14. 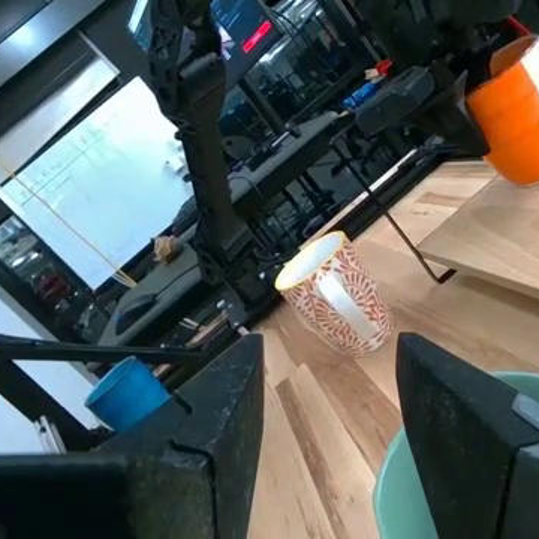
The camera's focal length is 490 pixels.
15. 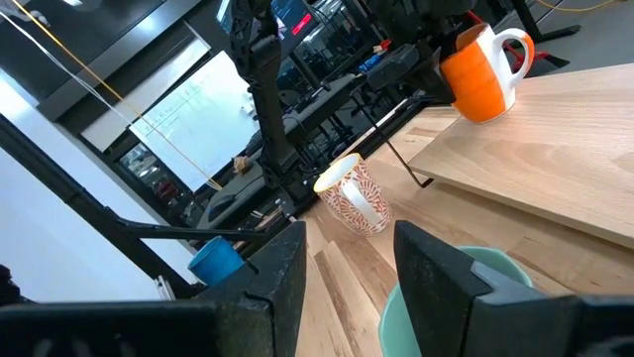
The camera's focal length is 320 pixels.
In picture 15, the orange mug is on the right.
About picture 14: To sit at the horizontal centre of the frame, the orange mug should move left.
